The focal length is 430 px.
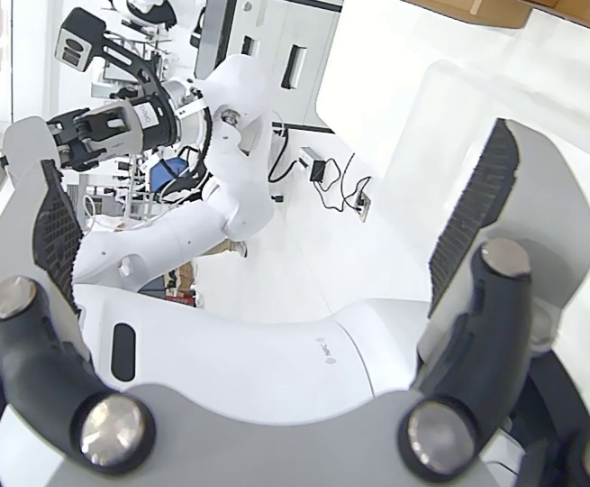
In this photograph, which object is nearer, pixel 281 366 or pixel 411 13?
pixel 281 366

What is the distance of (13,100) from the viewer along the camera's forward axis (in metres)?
5.242

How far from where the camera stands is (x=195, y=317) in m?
0.527

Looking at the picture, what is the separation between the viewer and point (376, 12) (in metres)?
0.698

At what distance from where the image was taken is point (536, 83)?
43.3 cm

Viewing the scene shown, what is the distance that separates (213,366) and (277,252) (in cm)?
295.7

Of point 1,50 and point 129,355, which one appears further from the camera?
point 1,50

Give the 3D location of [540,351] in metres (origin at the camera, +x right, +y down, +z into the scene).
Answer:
(0.043, 0.019, 0.082)

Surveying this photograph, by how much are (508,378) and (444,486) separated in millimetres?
18

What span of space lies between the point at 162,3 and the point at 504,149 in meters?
2.003

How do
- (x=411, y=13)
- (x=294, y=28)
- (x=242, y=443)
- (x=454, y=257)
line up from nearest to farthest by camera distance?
(x=242, y=443) < (x=454, y=257) < (x=411, y=13) < (x=294, y=28)

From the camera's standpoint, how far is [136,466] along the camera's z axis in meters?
0.060

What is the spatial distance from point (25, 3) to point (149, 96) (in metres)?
5.908

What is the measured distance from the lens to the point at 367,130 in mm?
750

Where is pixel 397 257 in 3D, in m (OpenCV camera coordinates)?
(0.444, 0.068, 2.034)

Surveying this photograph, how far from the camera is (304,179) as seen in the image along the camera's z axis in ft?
9.782

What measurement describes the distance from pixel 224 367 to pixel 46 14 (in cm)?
595.3

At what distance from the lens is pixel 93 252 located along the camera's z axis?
619mm

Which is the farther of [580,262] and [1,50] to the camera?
[1,50]

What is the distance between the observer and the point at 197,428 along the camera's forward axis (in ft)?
0.221

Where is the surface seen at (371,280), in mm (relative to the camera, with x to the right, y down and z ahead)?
(353, 182, 2230)

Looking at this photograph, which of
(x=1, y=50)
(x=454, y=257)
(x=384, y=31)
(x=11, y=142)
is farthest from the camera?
(x=1, y=50)
